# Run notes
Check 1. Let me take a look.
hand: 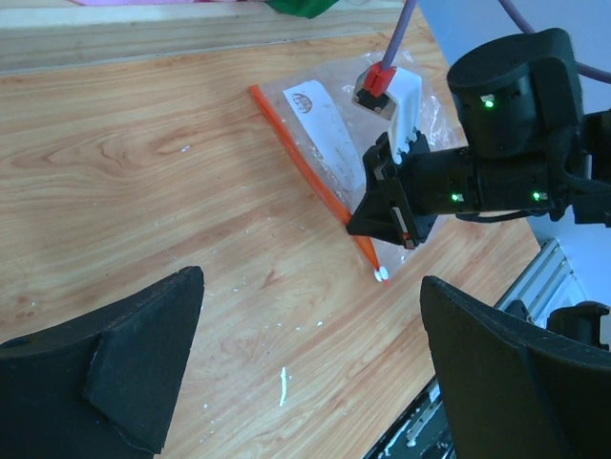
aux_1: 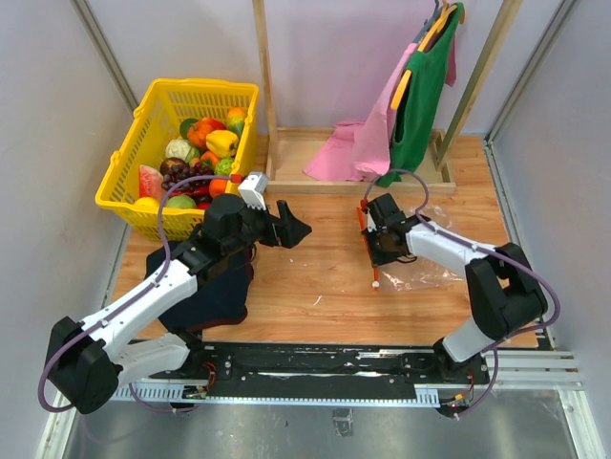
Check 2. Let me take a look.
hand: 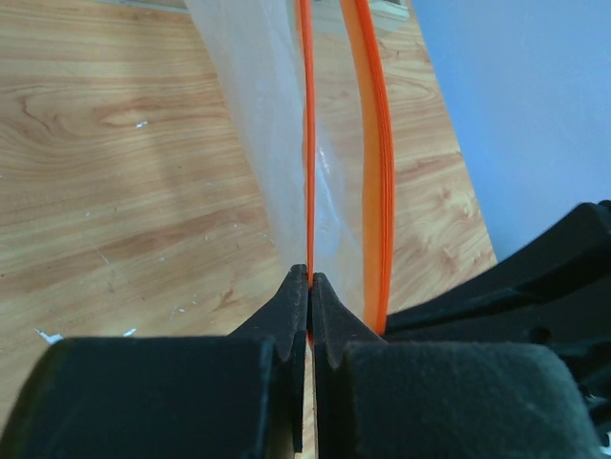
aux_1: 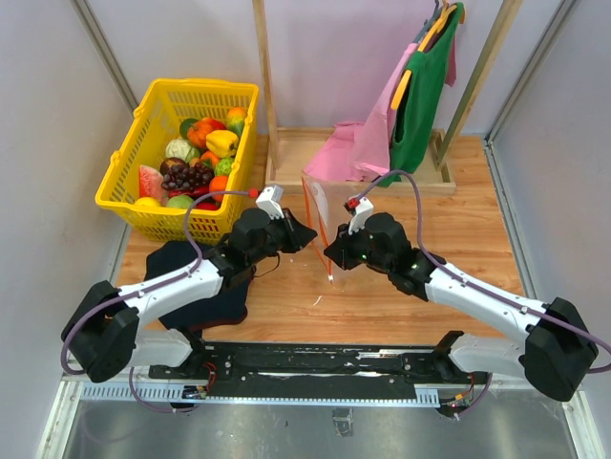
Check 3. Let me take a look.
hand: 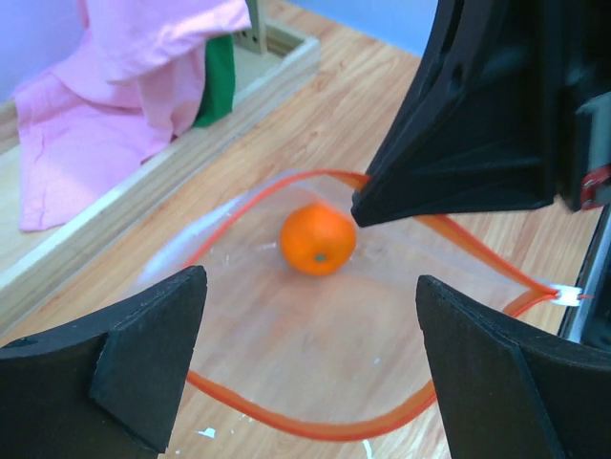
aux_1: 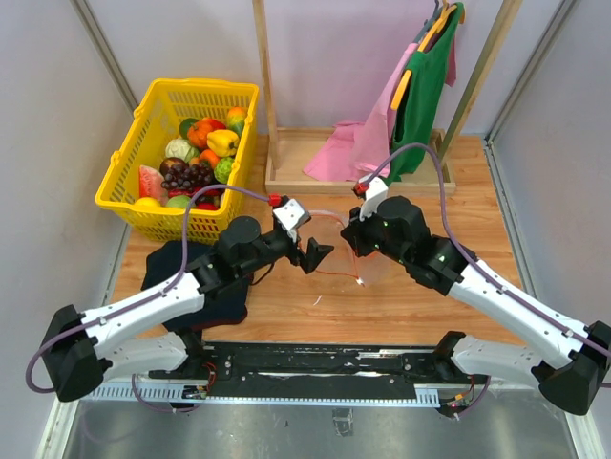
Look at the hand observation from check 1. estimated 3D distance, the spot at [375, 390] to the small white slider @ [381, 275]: 0.124 m
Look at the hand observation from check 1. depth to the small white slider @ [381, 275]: 0.428 m
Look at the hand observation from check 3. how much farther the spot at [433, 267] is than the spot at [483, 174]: 0.270 m
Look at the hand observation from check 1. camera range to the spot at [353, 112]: 0.492 m
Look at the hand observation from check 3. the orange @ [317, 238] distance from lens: 0.377 m
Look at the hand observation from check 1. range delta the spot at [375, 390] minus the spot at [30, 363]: 0.340 m
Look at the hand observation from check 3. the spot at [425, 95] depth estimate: 0.137 m
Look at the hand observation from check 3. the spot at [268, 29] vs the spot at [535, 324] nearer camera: the spot at [535, 324]
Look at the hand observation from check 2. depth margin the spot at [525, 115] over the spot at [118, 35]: 0.327 m
